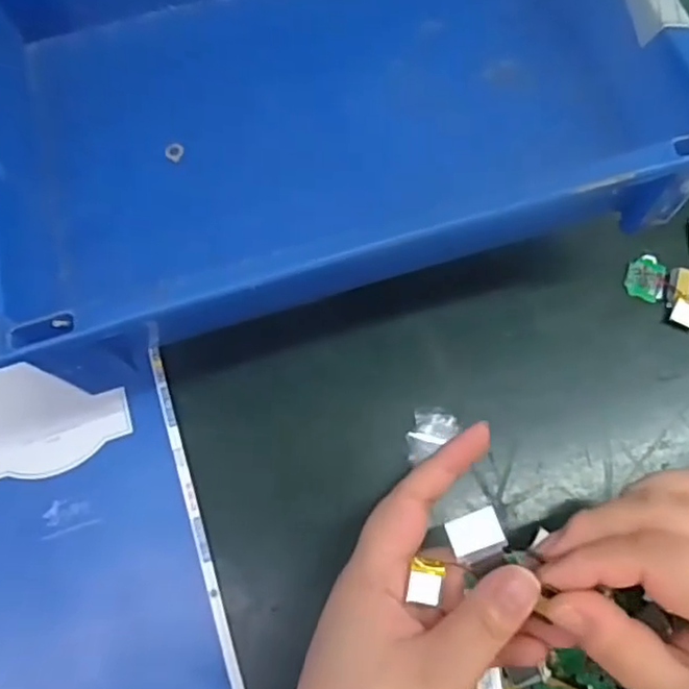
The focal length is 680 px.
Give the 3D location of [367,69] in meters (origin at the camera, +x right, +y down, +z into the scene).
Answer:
(0.012, -0.142, 0.341)

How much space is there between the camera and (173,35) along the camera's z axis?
350 mm

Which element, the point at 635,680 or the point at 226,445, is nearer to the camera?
the point at 635,680

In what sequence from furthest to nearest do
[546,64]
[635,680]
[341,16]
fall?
1. [341,16]
2. [546,64]
3. [635,680]

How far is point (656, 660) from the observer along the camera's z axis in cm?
23.6

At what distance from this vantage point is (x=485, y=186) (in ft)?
0.889

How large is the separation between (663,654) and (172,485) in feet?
0.743

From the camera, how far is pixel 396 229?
0.259m

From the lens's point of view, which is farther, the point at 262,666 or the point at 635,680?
the point at 262,666

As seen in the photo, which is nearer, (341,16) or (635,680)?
(635,680)

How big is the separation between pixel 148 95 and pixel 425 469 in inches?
8.81

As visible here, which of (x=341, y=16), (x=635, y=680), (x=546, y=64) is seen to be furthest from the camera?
(x=341, y=16)

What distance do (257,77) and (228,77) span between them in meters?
0.015

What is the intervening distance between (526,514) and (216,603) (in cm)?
15.6

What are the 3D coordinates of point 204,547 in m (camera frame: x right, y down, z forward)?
(-0.067, 0.097, 0.339)

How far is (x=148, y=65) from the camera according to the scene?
0.340 meters

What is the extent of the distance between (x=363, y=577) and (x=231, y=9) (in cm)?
29.2

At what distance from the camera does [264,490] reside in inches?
13.81

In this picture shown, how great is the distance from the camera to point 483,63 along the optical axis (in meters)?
0.330

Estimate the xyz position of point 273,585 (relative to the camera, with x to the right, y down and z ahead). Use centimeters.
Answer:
(-3.3, 11.5, 33.7)

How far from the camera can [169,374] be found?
36.2 cm

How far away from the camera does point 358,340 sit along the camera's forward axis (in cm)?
37.2

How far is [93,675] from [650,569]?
248 mm
